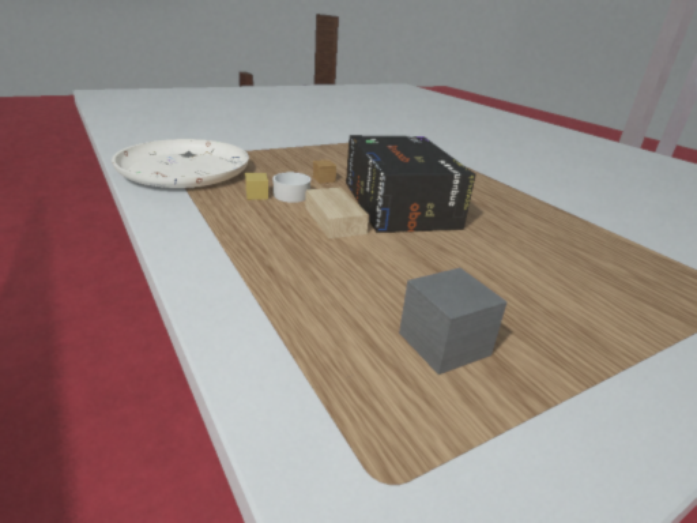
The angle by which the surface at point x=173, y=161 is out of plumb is 90°.
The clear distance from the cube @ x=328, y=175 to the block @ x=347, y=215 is 6 cm.
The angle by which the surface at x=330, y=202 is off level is 0°.
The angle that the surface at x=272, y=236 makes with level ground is 0°.
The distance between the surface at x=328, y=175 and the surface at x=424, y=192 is 15 cm.
